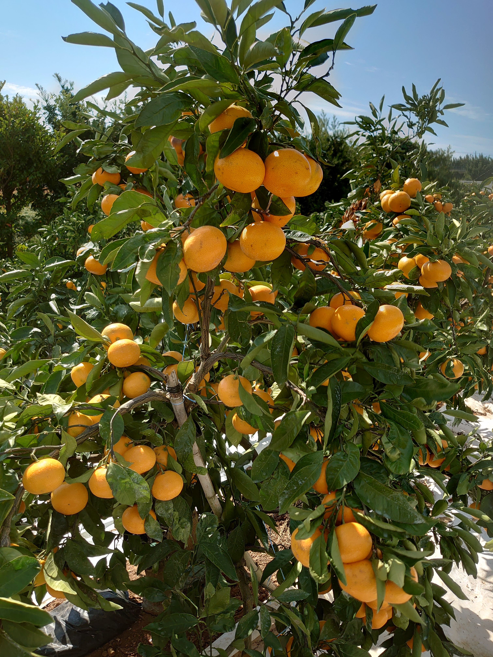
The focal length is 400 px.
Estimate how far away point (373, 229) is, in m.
1.524
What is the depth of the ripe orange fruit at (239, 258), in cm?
55.4
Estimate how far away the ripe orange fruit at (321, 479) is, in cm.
53.7
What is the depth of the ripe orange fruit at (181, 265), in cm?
49.2
